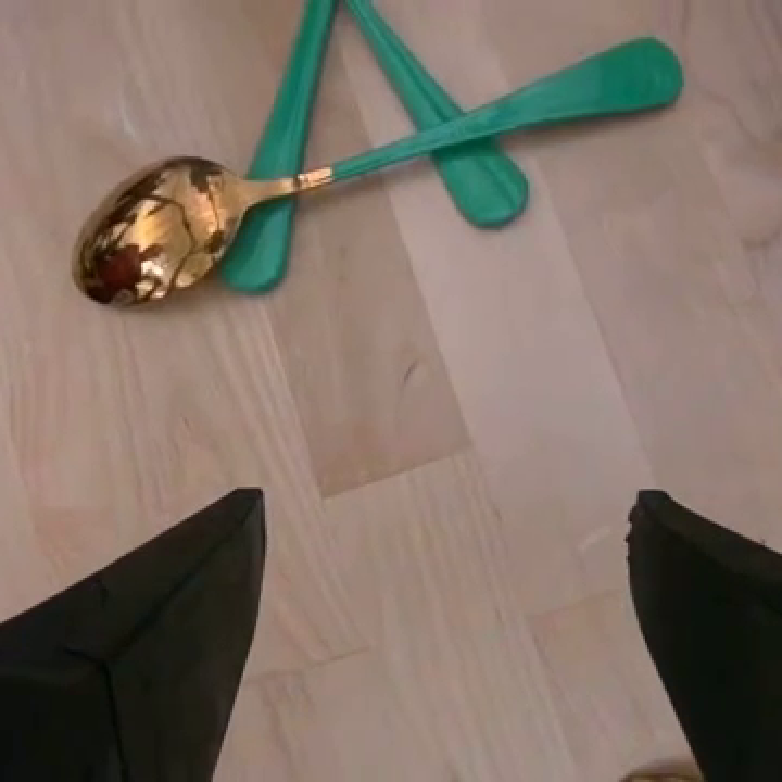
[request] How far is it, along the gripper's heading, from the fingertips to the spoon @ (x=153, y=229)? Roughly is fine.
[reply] approximately 5 in
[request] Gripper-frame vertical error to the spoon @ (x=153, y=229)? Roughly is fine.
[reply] up by 1 in
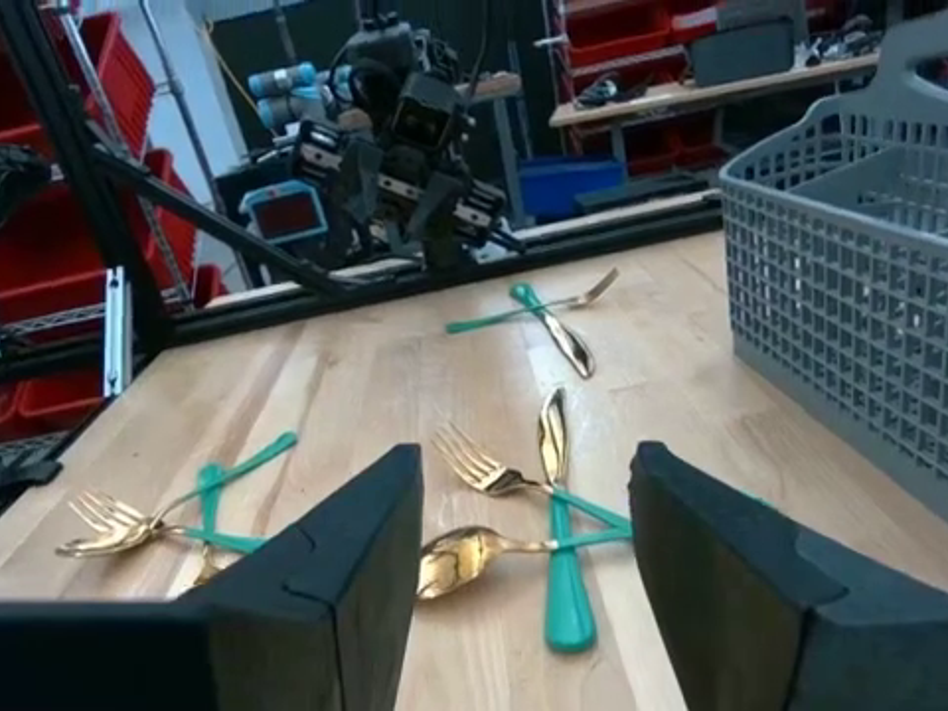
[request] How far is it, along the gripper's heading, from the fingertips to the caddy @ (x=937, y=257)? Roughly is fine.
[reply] approximately 6 in
